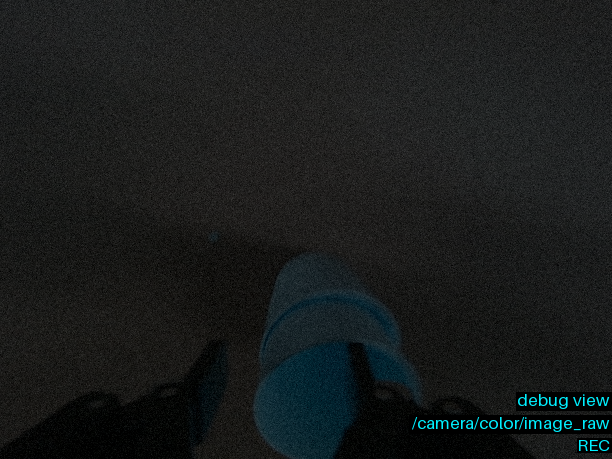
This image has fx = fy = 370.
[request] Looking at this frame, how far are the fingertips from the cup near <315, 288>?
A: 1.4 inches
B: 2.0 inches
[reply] B
